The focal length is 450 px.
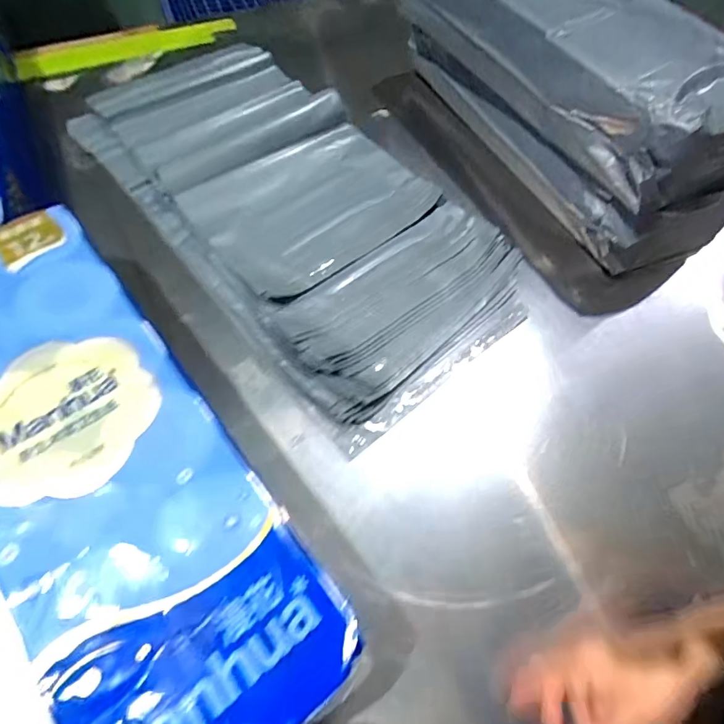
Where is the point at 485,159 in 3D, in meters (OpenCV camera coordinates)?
(0.245, -0.403, 0.892)

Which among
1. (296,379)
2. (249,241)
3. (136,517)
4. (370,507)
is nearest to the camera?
(136,517)

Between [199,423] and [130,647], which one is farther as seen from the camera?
[199,423]

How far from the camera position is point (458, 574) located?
47.2 cm

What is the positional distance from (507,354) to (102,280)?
0.51 meters

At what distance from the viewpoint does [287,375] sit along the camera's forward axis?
0.56 metres

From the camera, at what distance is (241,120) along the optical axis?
0.77 metres

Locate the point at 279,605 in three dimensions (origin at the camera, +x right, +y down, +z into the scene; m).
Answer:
(-0.064, 0.190, 0.349)

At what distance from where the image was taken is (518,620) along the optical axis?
444 millimetres

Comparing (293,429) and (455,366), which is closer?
(293,429)

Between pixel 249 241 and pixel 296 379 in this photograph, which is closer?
pixel 296 379

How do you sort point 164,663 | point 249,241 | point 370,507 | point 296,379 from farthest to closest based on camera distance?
point 249,241, point 296,379, point 370,507, point 164,663

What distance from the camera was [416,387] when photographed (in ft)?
1.83

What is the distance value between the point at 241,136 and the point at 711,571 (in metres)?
0.85

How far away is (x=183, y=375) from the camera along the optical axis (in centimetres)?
44.4

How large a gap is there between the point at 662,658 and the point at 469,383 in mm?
330

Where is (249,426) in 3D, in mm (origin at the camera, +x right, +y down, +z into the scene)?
(-134, 77, 537)

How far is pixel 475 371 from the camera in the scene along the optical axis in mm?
594

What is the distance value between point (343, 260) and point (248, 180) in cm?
21.7

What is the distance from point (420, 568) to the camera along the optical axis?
1.549 ft

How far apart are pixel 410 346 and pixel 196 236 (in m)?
0.36

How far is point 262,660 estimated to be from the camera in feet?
1.08

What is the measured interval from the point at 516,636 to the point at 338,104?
0.80 meters
